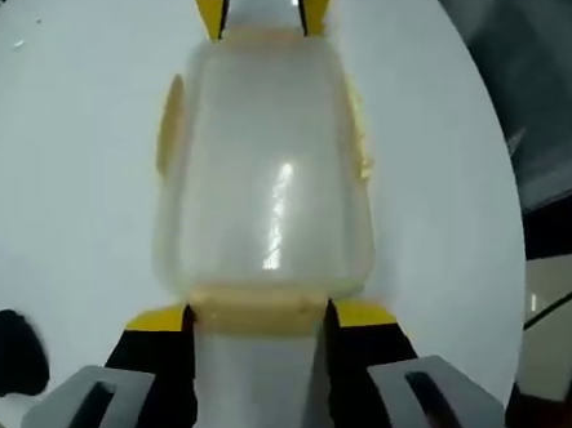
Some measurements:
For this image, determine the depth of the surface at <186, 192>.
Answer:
Depth: 5.8 in.
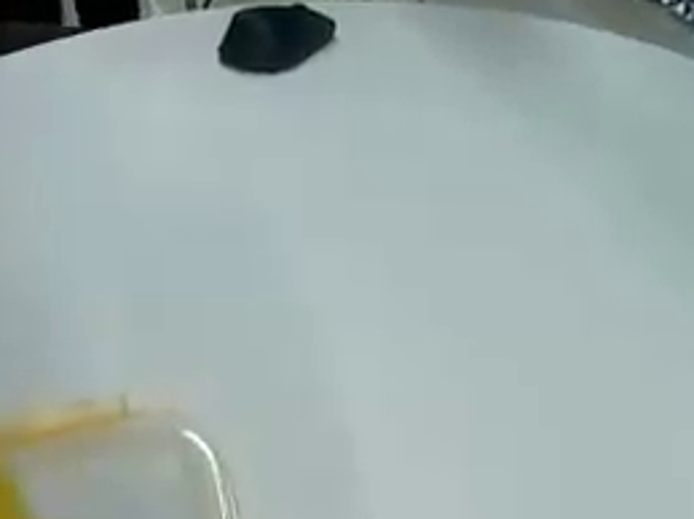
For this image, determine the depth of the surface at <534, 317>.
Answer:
Depth: 10.8 in.
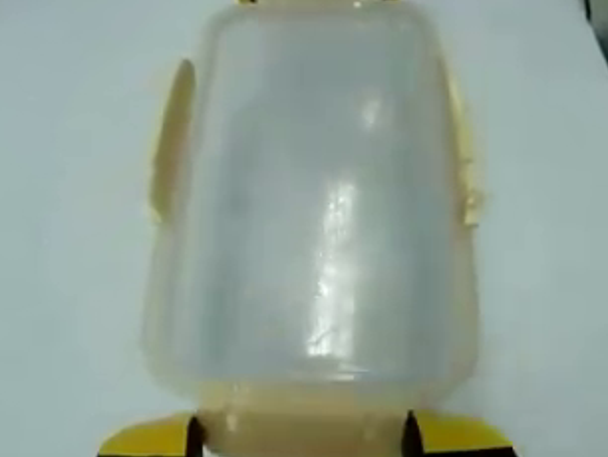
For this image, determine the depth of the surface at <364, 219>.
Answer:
Depth: 7.8 in.
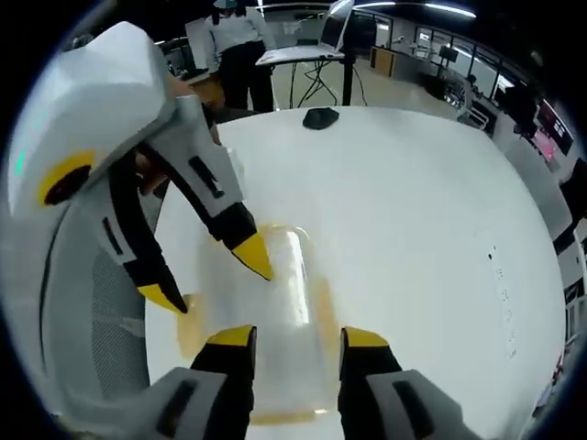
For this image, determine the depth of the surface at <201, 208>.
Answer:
Depth: 3.8 in.
